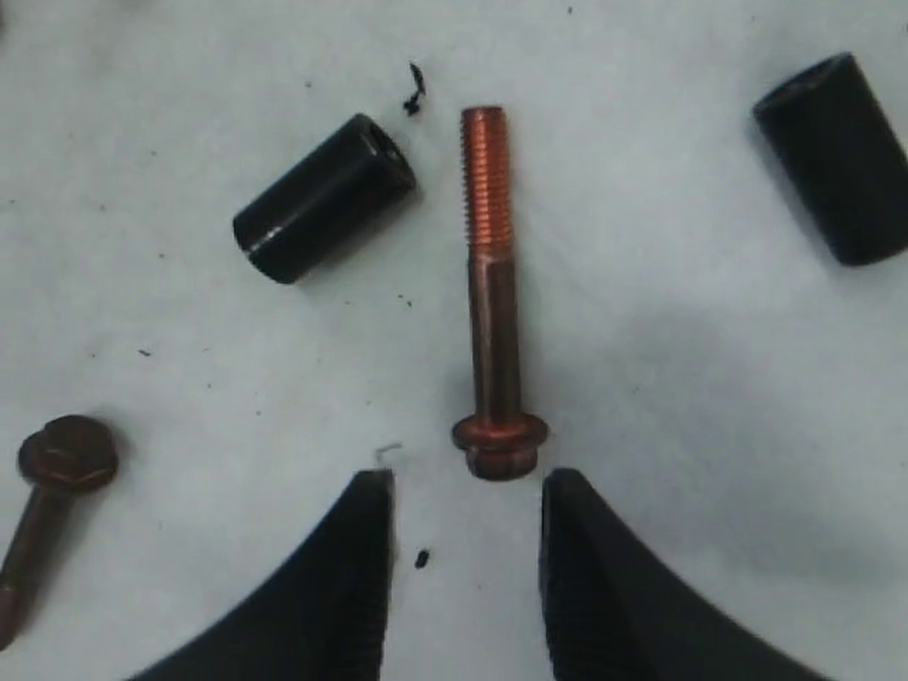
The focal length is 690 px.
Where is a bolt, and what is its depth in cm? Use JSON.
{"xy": [493, 325], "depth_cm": 15.3}
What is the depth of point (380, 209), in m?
0.147
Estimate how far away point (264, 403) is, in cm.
18.0
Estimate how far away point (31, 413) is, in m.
0.193
